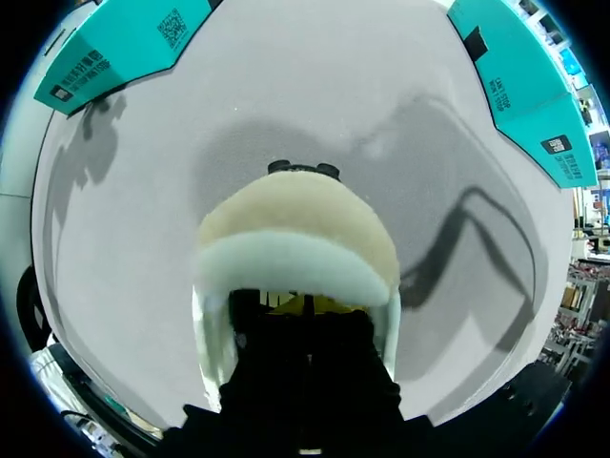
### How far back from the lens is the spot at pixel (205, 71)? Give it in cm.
14.3cm.

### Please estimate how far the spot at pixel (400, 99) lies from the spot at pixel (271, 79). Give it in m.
0.119m.

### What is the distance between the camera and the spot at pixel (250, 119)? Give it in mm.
144mm.

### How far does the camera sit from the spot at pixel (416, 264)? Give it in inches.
5.8in.

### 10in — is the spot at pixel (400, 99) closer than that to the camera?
Yes.

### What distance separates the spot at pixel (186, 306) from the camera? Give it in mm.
140mm.

